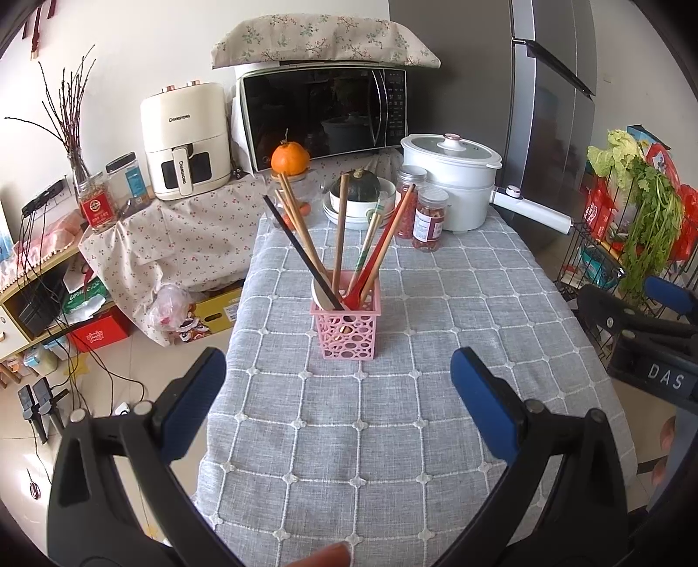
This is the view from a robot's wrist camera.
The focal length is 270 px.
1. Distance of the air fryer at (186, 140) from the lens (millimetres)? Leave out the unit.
507
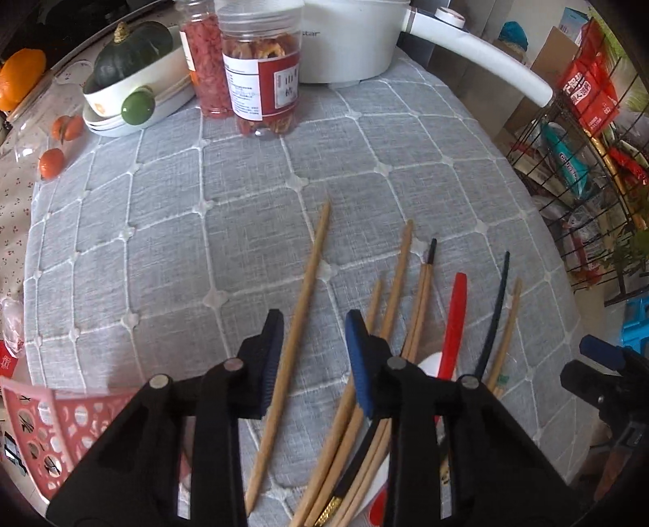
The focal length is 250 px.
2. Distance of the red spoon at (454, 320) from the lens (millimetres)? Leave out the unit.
139
